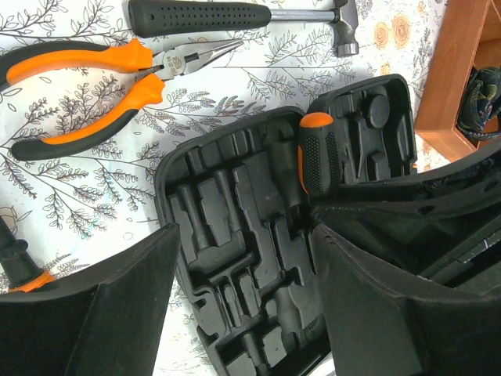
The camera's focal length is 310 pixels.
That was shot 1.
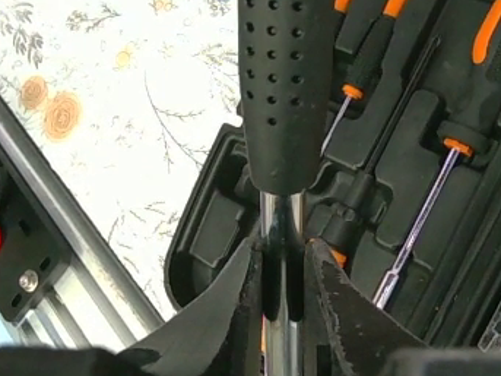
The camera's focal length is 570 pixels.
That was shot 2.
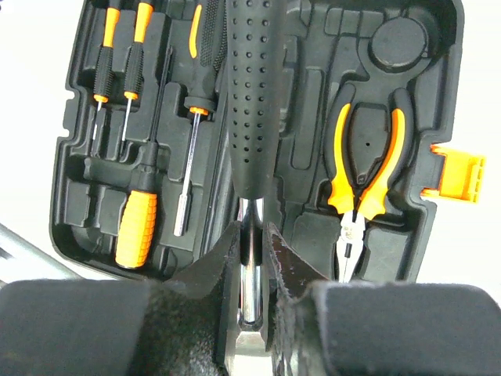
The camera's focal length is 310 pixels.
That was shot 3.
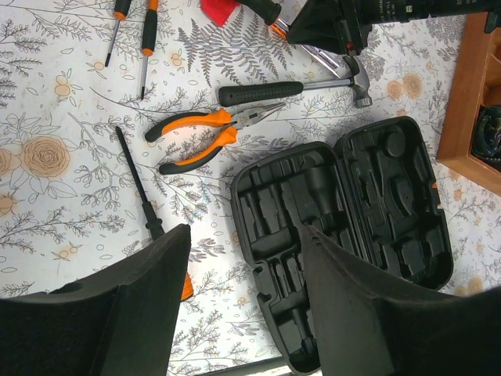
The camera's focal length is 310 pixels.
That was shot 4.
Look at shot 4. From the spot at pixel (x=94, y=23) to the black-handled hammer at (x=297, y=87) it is 0.226 m.
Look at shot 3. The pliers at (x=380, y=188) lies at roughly 0.210 m from the camera.
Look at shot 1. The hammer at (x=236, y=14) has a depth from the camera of 0.219 m.
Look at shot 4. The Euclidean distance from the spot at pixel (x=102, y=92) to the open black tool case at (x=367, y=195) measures 0.330 m.
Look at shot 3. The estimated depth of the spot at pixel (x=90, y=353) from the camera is 0.029 m.
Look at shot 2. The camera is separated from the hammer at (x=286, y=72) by 0.102 m.
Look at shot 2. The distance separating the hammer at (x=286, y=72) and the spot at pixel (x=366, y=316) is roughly 0.044 m.
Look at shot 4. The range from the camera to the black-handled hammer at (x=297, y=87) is 0.368 m.
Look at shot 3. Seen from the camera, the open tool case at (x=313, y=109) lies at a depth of 0.236 m.
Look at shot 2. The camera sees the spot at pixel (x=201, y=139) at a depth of 0.369 m.
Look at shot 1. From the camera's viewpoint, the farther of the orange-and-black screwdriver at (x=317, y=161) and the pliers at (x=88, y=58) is the orange-and-black screwdriver.
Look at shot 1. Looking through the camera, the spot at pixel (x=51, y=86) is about 0.176 m away.
